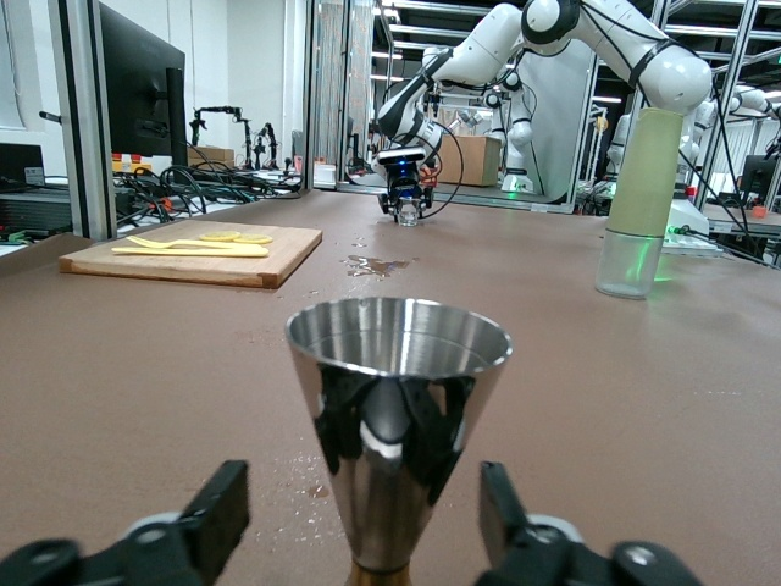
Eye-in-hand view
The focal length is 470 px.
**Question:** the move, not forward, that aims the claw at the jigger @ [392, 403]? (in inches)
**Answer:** right: 0.4; up: 2.0

